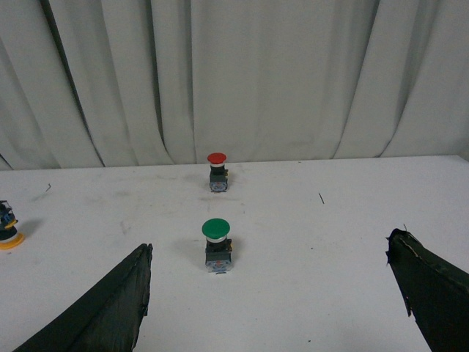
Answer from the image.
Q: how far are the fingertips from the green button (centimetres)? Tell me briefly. 29.6 centimeters, roughly.
